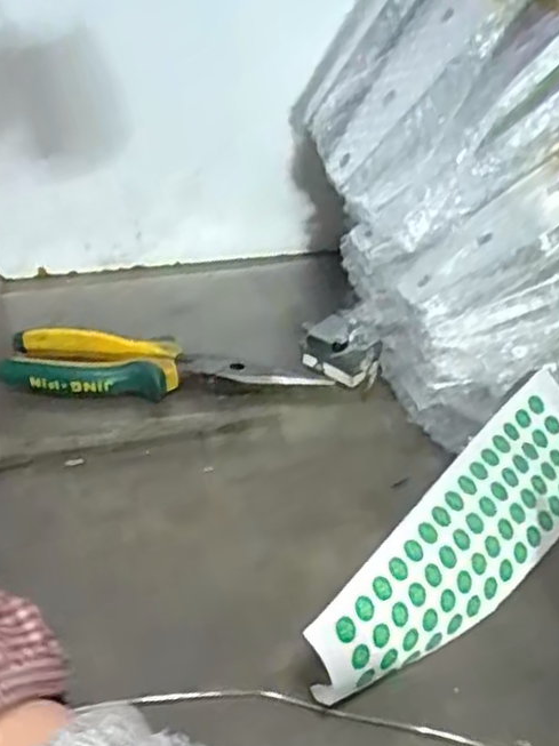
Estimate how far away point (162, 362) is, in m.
0.473
